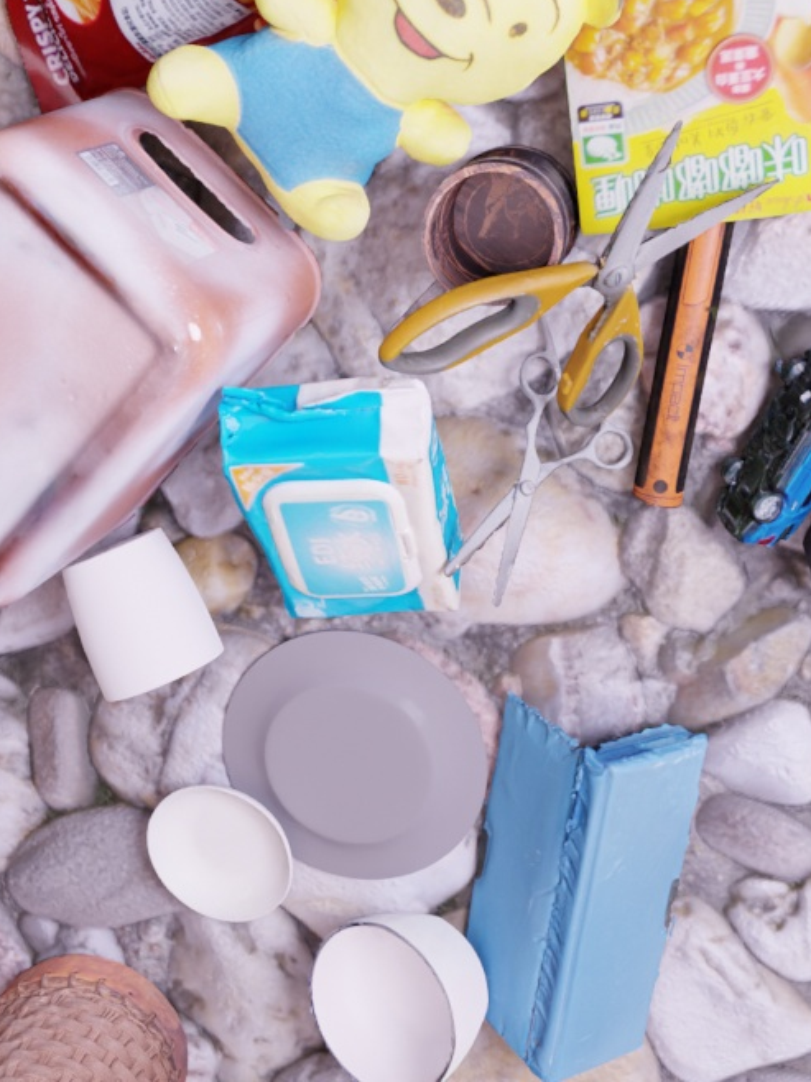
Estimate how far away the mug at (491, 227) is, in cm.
83.3
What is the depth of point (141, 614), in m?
0.926
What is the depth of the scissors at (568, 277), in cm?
78.1
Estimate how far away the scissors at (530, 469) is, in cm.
87.6
